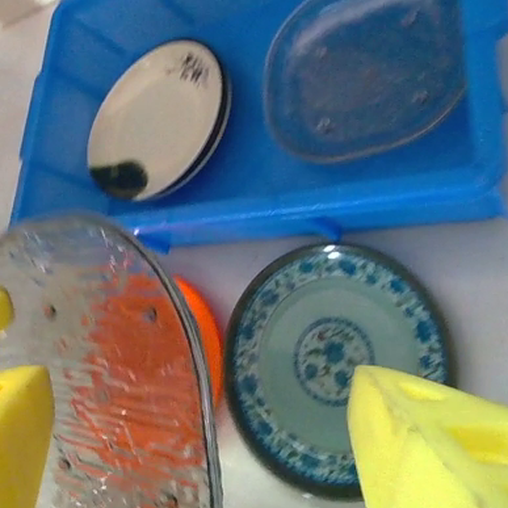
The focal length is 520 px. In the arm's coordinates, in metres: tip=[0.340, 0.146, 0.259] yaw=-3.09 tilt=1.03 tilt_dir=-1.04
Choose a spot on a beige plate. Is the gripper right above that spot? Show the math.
Beige plate: pixel (160, 120)
Going straight down, the gripper lands at: (475, 412)
Offset right in the image ~ -0.208 m
Offset up in the image ~ 0.246 m
Image right, in the arm's axes = (cos(yaw), sin(yaw)) = (cos(-3.09), sin(-3.09)) = (-0.999, -0.052)
Image up, in the arm's axes = (-sin(yaw), cos(yaw)) = (0.052, -0.999)
Move = offset right * image right + offset up * image up = -0.208 * (-0.999, -0.052) + 0.246 * (0.052, -0.999) = (0.221, -0.235) m
New position = tip + move = (0.340, 0.146) + (0.221, -0.235) = (0.561, -0.089) m
Distance to move = sqrt(0.221**2 + (-0.235)**2) = 0.323 m
Lined up (within 0.02 m)? 0.323 >= 0.02, so no
